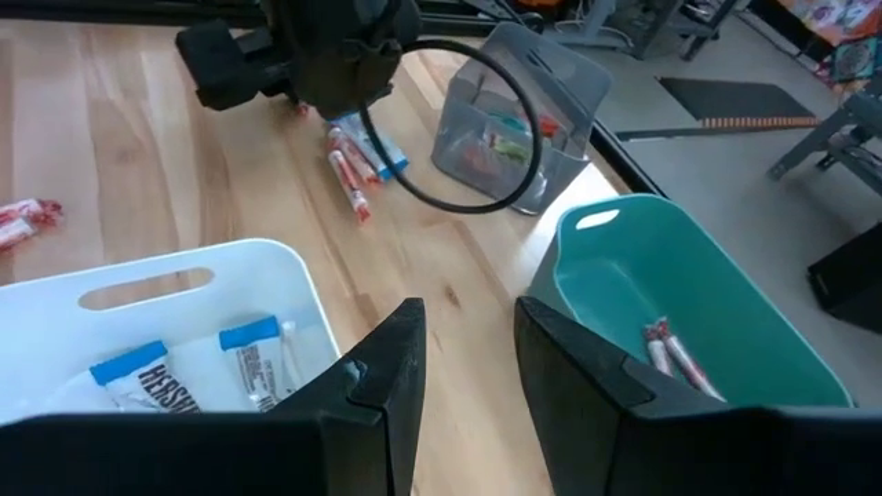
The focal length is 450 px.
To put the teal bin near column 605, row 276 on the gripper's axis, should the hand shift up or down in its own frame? Down.
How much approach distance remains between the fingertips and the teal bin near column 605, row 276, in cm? About 26.7 cm.
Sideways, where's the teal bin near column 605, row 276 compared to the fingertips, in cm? 13.7 cm right.
